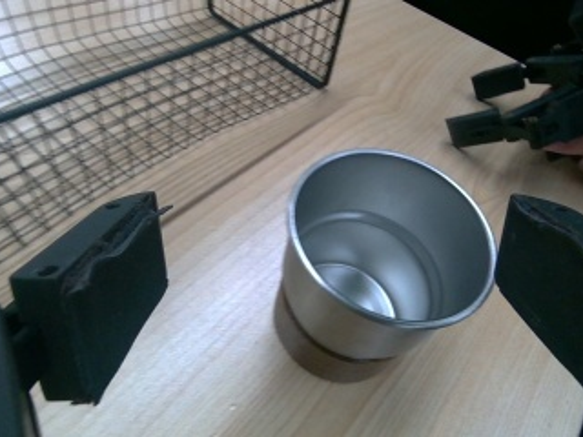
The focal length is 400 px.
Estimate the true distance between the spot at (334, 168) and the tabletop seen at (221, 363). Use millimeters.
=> They're about 105 mm apart.
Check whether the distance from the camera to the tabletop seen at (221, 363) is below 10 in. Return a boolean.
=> True
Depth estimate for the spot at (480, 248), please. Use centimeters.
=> Somewhere near 15.2 cm.
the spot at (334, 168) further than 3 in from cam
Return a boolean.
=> True
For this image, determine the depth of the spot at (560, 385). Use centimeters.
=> 20.2 cm.
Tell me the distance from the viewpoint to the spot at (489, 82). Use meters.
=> The spot at (489, 82) sits about 0.342 m away.
